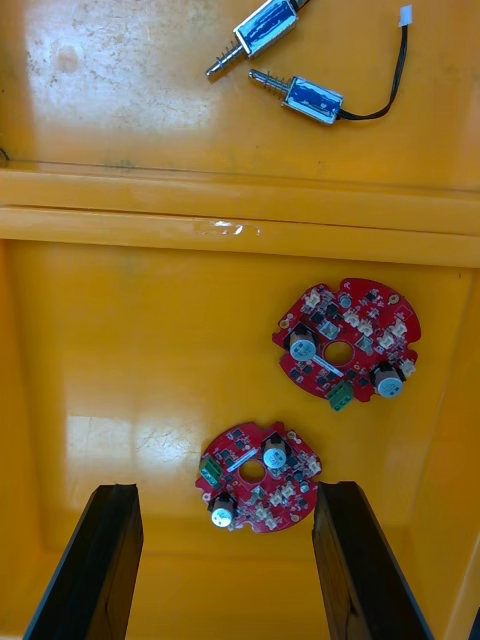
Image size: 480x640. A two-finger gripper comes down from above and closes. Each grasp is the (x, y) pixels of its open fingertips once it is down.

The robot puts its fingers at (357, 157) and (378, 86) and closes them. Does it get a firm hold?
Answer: No

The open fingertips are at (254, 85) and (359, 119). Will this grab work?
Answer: No

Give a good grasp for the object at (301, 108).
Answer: [[302, 141], [325, 68]]

